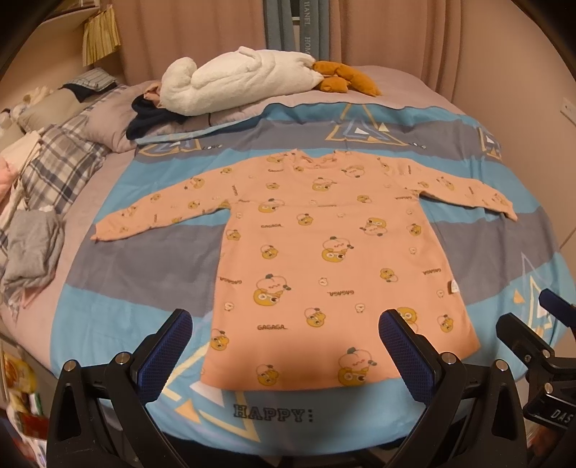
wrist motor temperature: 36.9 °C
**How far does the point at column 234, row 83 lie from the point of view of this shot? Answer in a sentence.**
I'd say 482 mm.

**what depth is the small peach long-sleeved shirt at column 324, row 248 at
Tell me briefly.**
Maybe 312 mm.

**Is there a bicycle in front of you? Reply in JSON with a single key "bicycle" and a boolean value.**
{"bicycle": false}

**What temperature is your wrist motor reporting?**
36.9 °C

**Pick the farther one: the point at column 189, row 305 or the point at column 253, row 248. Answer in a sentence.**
I think the point at column 253, row 248.

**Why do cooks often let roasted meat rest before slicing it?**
Resting helps the meat hold on to more of its juices when it is cut.

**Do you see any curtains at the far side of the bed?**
Yes, there are curtains.

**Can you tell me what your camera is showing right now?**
A peach long-sleeved top with a cartoon print is spread flat on a bed with a blue and grey striped cover, with pillows and other fabrics around it and black gripper parts at the lower edges.

